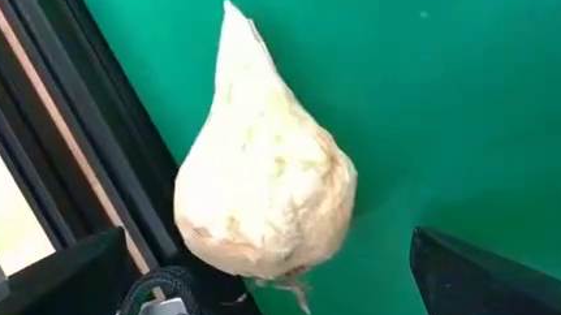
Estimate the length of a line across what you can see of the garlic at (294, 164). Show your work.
Physical size ≈ 4.1 cm
Opposite edges: (196, 137), (356, 181)
Apparent size = sqrt((356 - 196)^2 + (181 - 137)^2) = 166 px
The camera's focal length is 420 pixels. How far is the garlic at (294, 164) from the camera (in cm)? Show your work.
Distance = focal length * physical size / apparent size = 420 * 4.1 / 166 = 10.4 cm
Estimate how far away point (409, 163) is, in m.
0.109
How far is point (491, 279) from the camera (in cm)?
7.7
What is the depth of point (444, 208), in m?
0.108
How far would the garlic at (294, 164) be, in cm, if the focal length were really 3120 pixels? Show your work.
Distance = focal length * physical size / apparent size = 3120 * 4.1 / 166 = 77.1 cm
